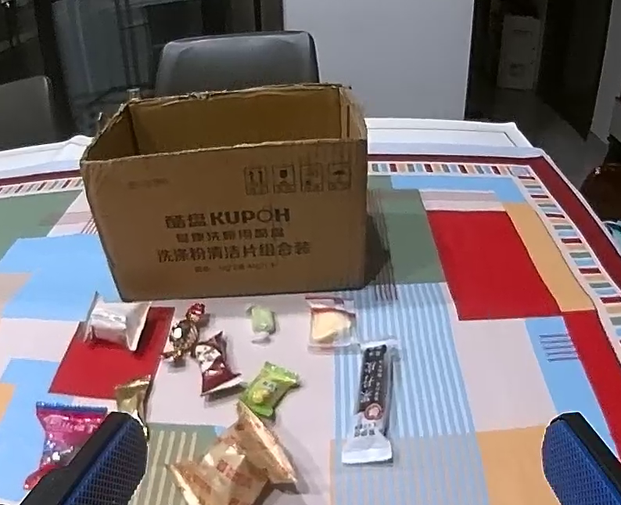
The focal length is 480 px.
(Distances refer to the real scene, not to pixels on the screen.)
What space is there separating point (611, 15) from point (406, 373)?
2.744 metres

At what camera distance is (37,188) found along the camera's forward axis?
0.664 meters

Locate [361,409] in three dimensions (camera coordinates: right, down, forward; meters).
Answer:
(0.034, 0.106, 0.314)

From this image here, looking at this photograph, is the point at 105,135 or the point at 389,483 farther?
the point at 105,135

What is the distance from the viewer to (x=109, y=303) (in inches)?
17.16

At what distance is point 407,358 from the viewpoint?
0.365 metres

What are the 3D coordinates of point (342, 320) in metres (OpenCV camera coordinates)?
(0.026, 0.055, 0.390)

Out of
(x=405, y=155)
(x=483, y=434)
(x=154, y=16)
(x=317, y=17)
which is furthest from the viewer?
(x=154, y=16)

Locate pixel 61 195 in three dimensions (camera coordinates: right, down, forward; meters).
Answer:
(-0.364, -0.085, 0.636)

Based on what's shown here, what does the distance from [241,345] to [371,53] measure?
125.8 cm

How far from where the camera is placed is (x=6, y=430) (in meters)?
0.314

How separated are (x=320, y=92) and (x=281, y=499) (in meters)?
0.366

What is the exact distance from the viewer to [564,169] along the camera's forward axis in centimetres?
222.4

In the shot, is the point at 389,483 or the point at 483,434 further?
the point at 483,434

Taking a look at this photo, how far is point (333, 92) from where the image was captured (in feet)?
1.520

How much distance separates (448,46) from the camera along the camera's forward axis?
1.377 m

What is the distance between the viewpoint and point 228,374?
345 millimetres

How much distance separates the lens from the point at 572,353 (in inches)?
13.92

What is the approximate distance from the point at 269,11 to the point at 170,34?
1.274 ft

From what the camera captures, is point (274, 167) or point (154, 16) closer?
point (274, 167)

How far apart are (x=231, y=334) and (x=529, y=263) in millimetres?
301

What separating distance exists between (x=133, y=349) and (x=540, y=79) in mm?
3603

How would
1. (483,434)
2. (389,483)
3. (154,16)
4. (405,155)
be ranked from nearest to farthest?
(389,483)
(483,434)
(405,155)
(154,16)
